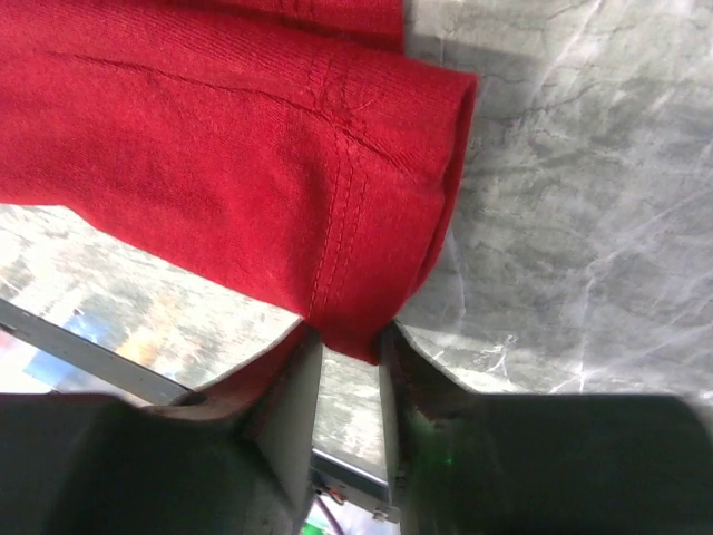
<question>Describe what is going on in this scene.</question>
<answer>A dark two-fingered gripper is holding the stitched edge of a red piece of fabric. The fabric lies on a grey, marbled-looking surface with a dark edge, and some blurry colours show in the background.</answer>
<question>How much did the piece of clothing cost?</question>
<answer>Can't tell from the photo.</answer>
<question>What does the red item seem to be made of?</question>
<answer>It seems to be made of soft woven or knitted cloth.</answer>
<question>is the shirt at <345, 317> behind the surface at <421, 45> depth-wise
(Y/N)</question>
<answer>Y.</answer>
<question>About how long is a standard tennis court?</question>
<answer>A standard tennis court is about 23.8 metres (78 feet) long.</answer>
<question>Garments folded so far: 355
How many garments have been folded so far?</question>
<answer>355 garments have been folded so far.</answer>
